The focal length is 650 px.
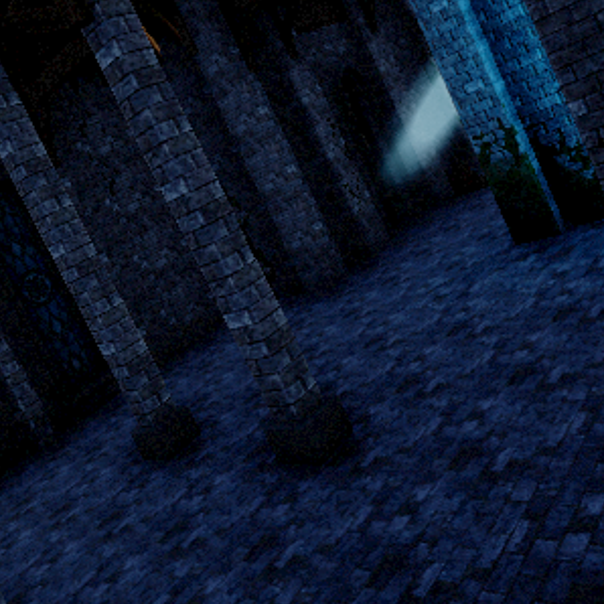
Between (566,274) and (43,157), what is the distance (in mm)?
7760

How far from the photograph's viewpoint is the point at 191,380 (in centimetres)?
1319

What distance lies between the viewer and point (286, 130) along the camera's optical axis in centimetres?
1550

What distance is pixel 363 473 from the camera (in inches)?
275

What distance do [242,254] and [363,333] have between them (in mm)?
4446

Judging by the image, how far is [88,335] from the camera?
14584 millimetres

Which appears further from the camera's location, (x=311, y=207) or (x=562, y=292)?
(x=311, y=207)

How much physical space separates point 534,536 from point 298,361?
3181mm

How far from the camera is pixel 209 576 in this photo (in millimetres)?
6375

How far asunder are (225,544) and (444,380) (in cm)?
327

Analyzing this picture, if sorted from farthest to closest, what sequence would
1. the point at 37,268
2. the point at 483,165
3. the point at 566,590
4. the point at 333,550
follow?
the point at 37,268 → the point at 483,165 → the point at 333,550 → the point at 566,590

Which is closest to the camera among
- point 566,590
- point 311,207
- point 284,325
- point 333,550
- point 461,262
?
point 566,590

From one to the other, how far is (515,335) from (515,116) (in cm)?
460

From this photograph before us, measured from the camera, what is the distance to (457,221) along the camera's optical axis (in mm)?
16179

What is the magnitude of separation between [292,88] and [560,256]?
788cm

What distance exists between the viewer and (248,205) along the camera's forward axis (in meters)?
16.0

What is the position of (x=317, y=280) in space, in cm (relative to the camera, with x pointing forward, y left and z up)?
(1542, -27, 57)

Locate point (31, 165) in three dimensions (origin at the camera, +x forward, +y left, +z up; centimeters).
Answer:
(878, 390, 198)

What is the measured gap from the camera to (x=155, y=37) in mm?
15121

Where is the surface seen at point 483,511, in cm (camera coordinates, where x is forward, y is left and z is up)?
(565, -143, -167)

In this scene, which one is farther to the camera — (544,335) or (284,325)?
(544,335)

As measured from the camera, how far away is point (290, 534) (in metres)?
6.49

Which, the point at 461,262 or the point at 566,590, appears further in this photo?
the point at 461,262
